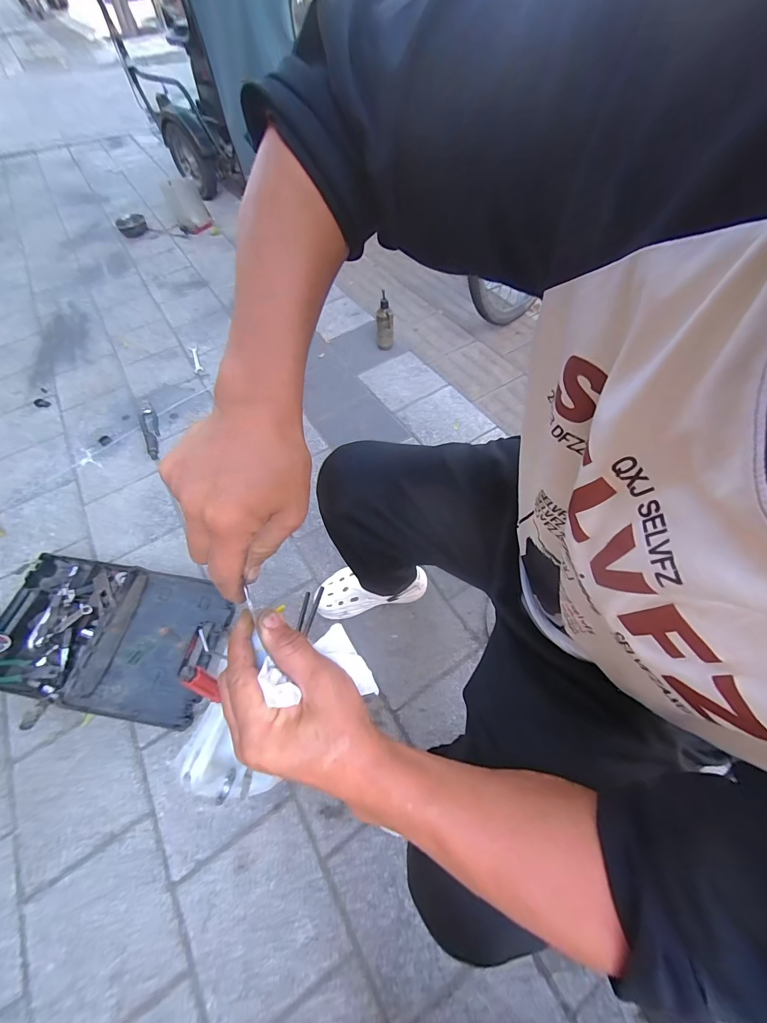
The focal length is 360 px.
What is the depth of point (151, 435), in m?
1.253
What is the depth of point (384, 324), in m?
1.292
